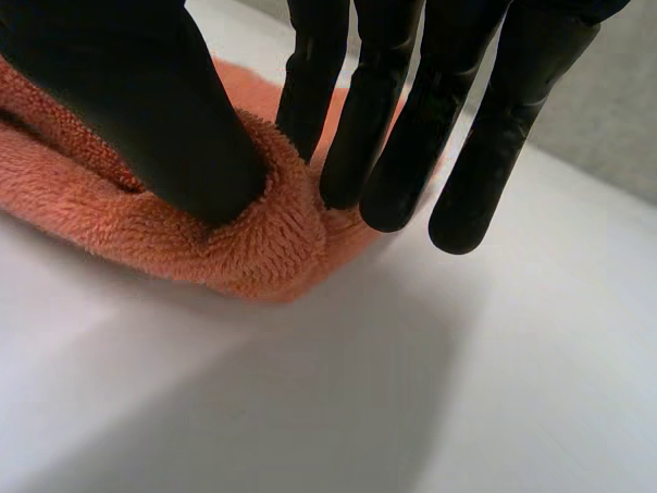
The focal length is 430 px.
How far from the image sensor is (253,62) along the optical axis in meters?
0.53

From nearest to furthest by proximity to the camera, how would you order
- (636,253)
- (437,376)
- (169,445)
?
(169,445) < (437,376) < (636,253)

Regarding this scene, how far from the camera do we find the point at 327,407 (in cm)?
21.9

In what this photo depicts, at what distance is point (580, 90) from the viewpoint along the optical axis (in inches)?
20.15

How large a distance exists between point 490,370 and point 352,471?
11.1 cm

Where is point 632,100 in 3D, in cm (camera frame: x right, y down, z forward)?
(34.9, -16.7, 48.8)

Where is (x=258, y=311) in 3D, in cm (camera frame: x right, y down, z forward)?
(-4.0, 3.7, 24.4)

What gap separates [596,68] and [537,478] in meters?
0.47

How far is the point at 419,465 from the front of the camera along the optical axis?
211 mm

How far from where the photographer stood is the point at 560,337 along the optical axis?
29.9 centimetres

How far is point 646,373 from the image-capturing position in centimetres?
29.8

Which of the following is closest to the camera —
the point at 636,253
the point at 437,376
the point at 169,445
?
the point at 169,445

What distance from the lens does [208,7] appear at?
632 millimetres

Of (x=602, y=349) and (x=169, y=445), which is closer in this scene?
(x=169, y=445)

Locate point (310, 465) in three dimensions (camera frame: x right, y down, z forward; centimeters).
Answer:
(-0.8, 10.1, 19.8)

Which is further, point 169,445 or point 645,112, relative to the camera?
point 645,112

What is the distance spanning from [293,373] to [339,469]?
2.03 inches

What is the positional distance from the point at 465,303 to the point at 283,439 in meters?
0.16

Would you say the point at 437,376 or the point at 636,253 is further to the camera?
the point at 636,253

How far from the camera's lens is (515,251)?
1.161 ft

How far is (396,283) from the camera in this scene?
0.29 meters

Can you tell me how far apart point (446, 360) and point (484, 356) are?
0.03 m

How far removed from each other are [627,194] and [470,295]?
335 millimetres
